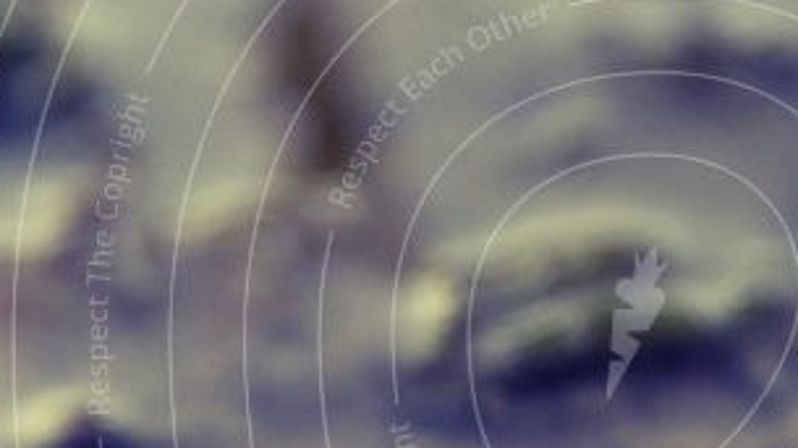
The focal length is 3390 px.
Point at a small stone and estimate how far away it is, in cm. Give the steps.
Pixel: (587, 302)
Edges: (399, 323), (786, 276)
Size in pixels = √((786 - 399)² + (323 - 276)²) = 390 px
Physical size ≈ 2.4 cm
Distance = focal length · physical size / size in pixels = 3390 · 2.4 / 390 = 20.9 cm
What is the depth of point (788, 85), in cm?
21.8
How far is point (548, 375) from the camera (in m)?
0.205
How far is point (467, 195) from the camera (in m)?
0.215
